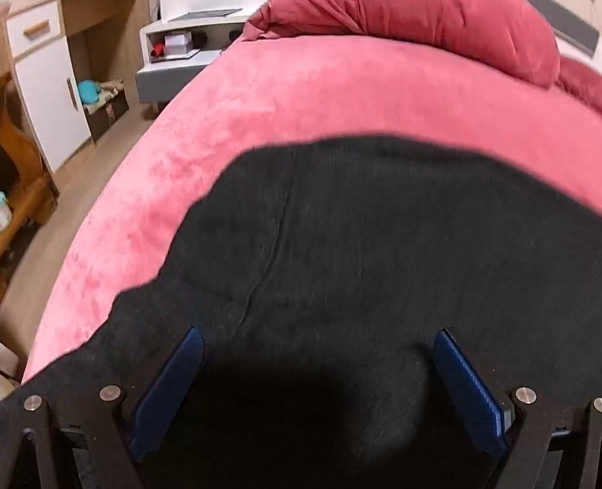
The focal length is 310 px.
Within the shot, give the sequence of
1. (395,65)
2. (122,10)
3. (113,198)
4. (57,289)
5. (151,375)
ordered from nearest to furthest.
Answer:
1. (151,375)
2. (57,289)
3. (113,198)
4. (395,65)
5. (122,10)

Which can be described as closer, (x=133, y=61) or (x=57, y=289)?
(x=57, y=289)

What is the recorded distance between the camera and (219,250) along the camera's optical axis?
0.524 ft

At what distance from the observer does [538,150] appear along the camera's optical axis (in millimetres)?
282

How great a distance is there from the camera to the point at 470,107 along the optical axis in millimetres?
333

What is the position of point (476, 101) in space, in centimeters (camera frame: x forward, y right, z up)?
(35.5, 25.0, 20.7)

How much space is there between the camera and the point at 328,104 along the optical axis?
29.8cm

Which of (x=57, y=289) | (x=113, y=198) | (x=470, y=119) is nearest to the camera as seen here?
(x=57, y=289)

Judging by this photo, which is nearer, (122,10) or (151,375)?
(151,375)

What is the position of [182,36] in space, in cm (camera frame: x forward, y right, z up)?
(103.6, -52.7, 89.7)

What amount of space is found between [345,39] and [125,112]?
4.335 ft

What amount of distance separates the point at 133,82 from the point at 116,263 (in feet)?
5.584

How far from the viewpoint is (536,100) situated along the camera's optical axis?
438 mm

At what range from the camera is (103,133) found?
117.4cm

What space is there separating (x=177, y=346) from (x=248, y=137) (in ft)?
0.681

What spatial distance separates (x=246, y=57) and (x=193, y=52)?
0.947 m

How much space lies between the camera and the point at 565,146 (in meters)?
0.313

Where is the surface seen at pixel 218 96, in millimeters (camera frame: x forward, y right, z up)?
(321, -98, 172)

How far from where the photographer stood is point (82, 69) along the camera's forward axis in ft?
3.867

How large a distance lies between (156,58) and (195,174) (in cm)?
129.4

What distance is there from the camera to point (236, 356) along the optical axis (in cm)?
11.9

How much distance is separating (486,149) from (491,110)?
14.3cm

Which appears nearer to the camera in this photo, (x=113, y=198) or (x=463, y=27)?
(x=113, y=198)
